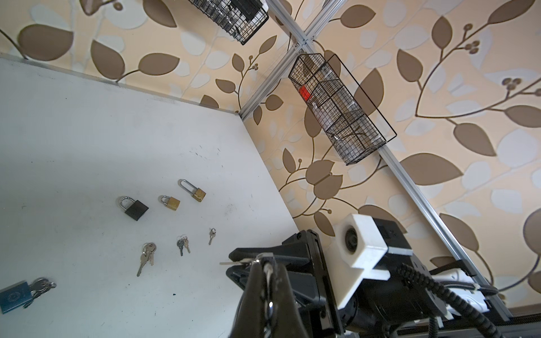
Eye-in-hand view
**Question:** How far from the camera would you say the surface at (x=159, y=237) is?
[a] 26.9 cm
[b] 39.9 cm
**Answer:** b

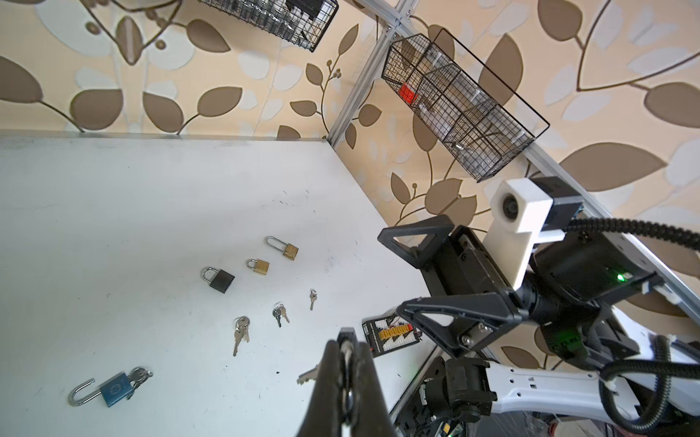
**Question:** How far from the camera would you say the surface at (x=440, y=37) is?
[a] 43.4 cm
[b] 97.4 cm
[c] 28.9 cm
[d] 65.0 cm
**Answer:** d

